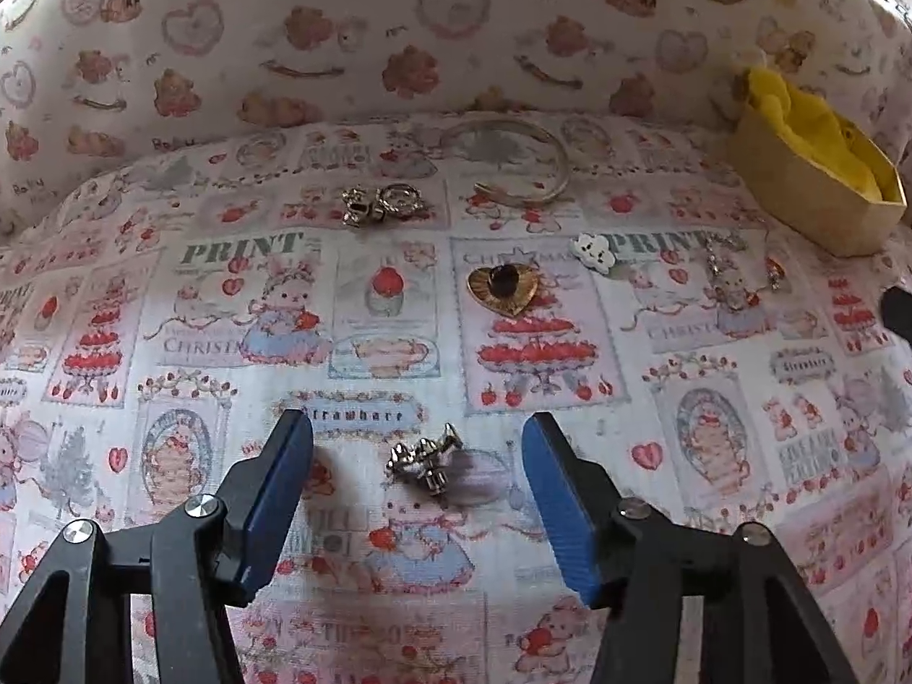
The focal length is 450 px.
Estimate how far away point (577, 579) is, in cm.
6.7
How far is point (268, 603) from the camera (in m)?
0.09
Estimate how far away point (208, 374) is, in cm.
13.8
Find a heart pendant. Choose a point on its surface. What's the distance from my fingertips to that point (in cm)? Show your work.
Where the fingertips would meet: at (412, 422), depth ≈ 13.1 cm
Heart pendant: at (509, 298), depth ≈ 15.3 cm
Forward = object depth - fingertip depth = 15.3 - 13.1 = 2.2 cm
Right of the fingertips ≈ 3.4 cm
Down from the fingertips ≈ -3.8 cm
Distance = √(forward² + right² + down²) = √(2.2² + 3.4² + (-3.8)²) = 5.6 cm
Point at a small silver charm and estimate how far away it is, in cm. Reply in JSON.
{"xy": [413, 464], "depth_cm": 11.7}
